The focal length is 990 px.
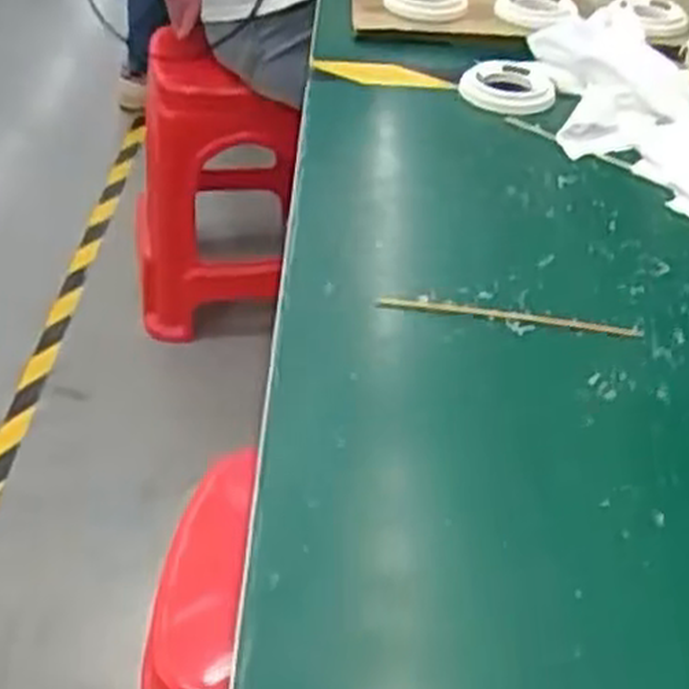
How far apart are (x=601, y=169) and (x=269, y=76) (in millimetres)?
1001

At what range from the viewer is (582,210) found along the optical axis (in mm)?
660

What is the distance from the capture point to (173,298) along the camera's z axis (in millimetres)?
1805

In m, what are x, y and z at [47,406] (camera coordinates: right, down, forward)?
(-0.466, 0.099, 1.609)

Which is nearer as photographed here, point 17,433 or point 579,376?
point 579,376

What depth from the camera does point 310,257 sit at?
1.938 feet

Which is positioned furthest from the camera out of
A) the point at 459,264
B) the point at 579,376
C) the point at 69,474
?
the point at 69,474

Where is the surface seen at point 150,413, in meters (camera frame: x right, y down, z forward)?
(-0.298, 0.108, 1.562)

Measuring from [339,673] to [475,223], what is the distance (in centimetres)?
35.4

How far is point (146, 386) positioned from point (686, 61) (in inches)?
40.34

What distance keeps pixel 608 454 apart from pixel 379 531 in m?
0.119

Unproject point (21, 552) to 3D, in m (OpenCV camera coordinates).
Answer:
(-0.446, 0.289, 1.412)

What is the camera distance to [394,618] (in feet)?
1.254

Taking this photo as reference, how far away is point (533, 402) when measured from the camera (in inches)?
19.18

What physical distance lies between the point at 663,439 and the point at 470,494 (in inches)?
4.13

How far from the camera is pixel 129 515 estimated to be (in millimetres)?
1430

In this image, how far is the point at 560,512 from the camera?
16.89 inches

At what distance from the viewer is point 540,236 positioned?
0.629 meters

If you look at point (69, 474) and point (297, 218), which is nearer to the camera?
point (297, 218)

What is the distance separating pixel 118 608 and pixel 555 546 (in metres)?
1.026

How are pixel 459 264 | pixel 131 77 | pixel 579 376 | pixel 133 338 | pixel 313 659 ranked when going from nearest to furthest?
pixel 313 659 → pixel 579 376 → pixel 459 264 → pixel 133 338 → pixel 131 77

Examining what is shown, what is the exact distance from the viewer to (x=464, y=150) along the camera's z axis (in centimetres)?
72.7

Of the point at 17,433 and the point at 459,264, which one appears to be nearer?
the point at 459,264
